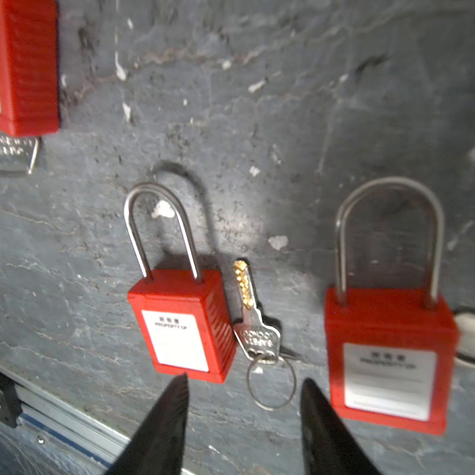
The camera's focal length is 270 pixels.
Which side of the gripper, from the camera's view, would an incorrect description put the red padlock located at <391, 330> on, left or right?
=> Left
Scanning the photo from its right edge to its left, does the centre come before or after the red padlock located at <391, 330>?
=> After
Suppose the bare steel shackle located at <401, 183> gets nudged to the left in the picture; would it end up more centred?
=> Yes
